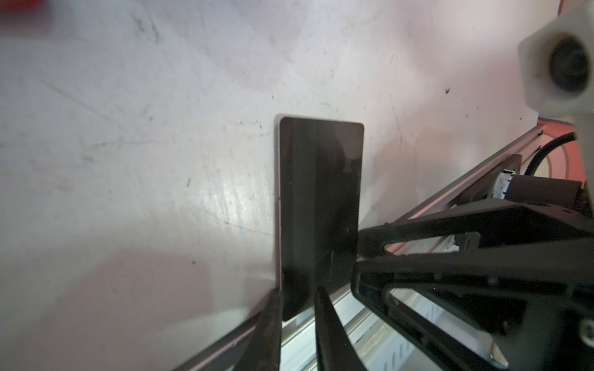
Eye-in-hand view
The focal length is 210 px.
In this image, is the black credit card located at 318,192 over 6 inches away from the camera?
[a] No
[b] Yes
a
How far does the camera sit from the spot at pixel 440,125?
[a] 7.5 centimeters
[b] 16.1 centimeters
b
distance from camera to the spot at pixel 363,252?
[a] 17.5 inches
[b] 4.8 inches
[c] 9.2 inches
b
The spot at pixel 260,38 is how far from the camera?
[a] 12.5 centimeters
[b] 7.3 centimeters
b
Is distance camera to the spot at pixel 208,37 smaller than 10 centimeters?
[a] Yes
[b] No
a
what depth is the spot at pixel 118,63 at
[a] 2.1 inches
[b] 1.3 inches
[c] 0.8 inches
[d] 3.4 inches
a
